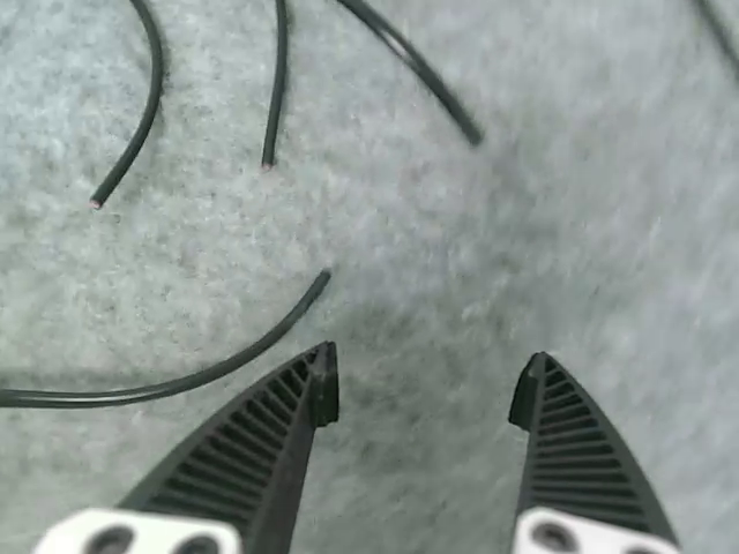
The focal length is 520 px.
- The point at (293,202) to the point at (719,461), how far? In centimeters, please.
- 15.5 cm.
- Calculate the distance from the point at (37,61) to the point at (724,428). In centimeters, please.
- 25.0 cm.
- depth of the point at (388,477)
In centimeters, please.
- 15.1 cm.
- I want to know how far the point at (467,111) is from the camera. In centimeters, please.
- 18.4 cm.
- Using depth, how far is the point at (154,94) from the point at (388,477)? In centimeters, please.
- 14.0 cm.
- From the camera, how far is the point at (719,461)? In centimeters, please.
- 16.2 cm.
